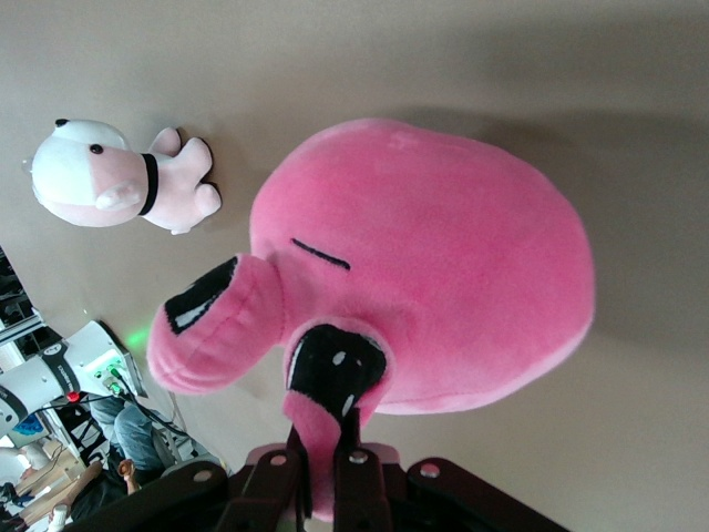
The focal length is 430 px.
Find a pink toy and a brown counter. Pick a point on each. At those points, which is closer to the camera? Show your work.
Pink toy: pixel (433, 266), depth ≈ 16.8 cm
Brown counter: pixel (331, 67), depth ≈ 36.8 cm
Comparison: 16.8 < 36.8
Closer to the camera: pink toy
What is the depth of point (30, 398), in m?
0.968
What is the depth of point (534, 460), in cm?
43.3
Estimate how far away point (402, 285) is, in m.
0.166
